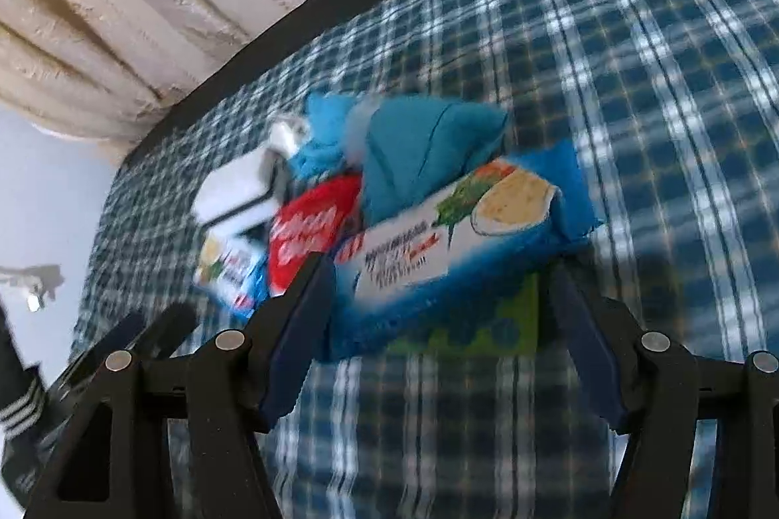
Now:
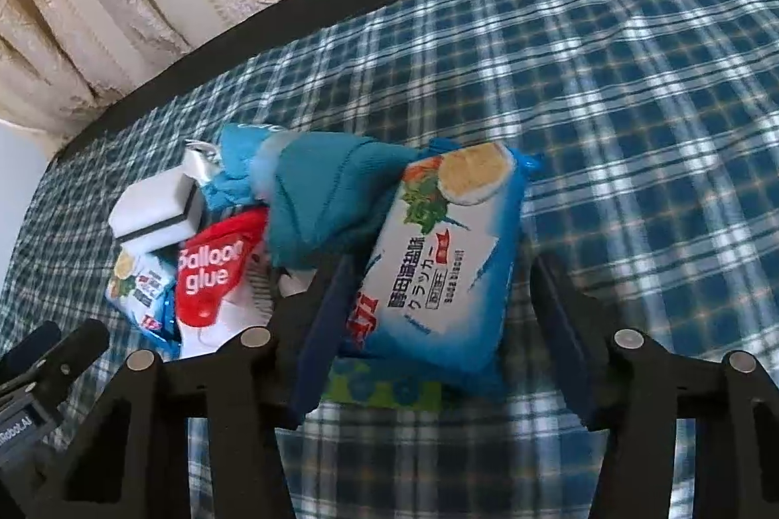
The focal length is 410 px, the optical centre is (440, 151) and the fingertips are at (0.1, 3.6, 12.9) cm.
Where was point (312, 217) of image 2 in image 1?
[408, 174]
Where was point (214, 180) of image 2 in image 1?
[303, 149]
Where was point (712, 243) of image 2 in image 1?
out of view
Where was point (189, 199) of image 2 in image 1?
[273, 177]
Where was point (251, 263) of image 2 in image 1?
[344, 230]
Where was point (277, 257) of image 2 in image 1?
[372, 219]
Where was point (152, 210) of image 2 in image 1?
[236, 193]
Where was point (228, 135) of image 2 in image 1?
[315, 105]
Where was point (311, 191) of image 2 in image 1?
[404, 150]
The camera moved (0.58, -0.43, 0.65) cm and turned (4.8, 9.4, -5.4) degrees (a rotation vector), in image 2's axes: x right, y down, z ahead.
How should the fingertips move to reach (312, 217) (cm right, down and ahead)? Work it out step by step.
Match in image 1: (408, 174)
Lens distortion: too large to triangulate
Depth by eye: about 13.4 cm
Right of the camera: about -4.4 cm
Down from the camera: about 2.2 cm
Offset = (right, down, depth) - fingertips = (-4.4, 2.2, 13.4) - (0.1, 3.6, 12.9) = (-4.5, -1.4, 0.5) cm
Between the fingers? maybe
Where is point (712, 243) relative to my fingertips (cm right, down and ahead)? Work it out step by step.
Match in image 1: out of view, so can't triangulate
Depth by eye: about 11.3 cm
Right of the camera: about 9.2 cm
Down from the camera: about 3.1 cm
Offset = (right, down, depth) - fingertips = (9.2, 3.1, 11.3) - (0.1, 3.6, 12.9) = (9.1, -0.5, -1.6) cm
Between the fingers? no
